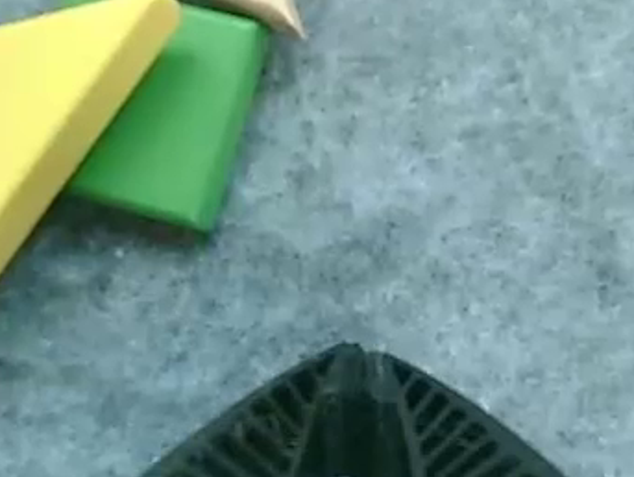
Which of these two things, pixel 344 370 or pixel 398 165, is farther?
pixel 398 165

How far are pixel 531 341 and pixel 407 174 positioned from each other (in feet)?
0.111

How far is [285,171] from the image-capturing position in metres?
0.141

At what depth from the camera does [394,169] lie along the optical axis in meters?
0.138

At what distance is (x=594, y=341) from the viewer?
0.129 m

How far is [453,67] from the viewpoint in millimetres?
138

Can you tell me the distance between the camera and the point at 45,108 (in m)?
0.128

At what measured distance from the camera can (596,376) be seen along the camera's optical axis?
129mm

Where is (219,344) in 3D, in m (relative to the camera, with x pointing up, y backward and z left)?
(-0.017, -0.139, 0.016)

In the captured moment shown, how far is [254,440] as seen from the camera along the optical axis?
104 mm

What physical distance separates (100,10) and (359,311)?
0.060 m

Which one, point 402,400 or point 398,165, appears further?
point 398,165

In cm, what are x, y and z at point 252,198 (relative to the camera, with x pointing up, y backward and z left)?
(0.7, -14.1, 1.1)

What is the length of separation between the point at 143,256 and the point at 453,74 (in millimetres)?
60

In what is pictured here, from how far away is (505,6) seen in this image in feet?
0.451

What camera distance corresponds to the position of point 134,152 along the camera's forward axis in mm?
136

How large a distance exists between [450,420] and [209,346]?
0.048 metres

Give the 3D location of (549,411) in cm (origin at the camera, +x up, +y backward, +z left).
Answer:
(-2.7, -12.9, -3.7)

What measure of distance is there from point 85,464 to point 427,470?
6.5cm

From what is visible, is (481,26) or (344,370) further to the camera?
(481,26)

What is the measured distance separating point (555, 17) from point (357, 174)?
4.3 cm
